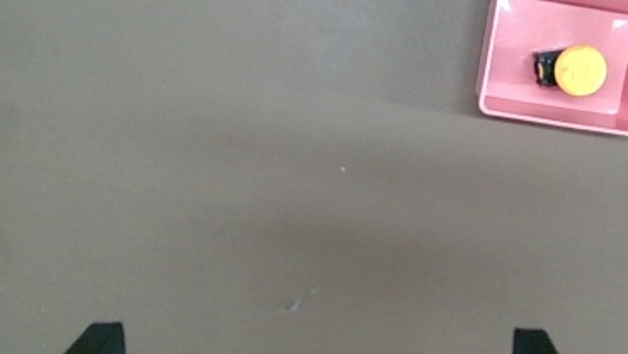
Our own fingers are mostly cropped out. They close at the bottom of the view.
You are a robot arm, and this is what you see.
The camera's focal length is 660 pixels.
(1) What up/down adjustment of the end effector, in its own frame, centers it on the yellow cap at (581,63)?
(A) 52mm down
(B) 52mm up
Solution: B
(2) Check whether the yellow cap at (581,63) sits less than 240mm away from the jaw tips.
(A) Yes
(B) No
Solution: B
